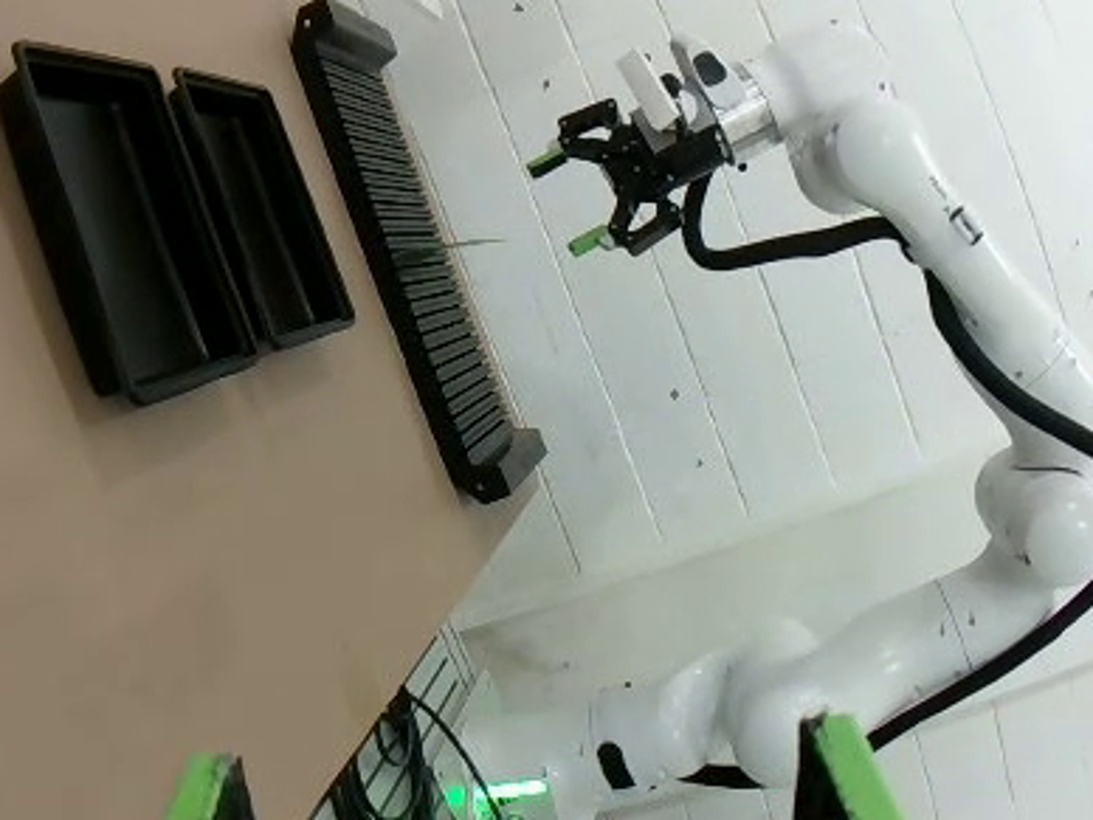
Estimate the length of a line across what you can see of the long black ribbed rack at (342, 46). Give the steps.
Actual size ≈ 47.2 cm
Opposite edges: (324, 1), (508, 495)
Size in the image = √((508 - 324)² + (495 - 1)²) = 527 px
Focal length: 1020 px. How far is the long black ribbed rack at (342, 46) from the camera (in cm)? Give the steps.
Distance = focal length × actual size / size in the image = 1020 × 47.2 / 527 = 91.4 cm
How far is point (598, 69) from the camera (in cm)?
199.5
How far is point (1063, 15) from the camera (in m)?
1.798
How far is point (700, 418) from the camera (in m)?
2.071
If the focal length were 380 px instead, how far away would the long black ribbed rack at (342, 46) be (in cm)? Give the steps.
Distance = focal length × actual size / size in the image = 380 × 47.2 / 527 = 34.0 cm
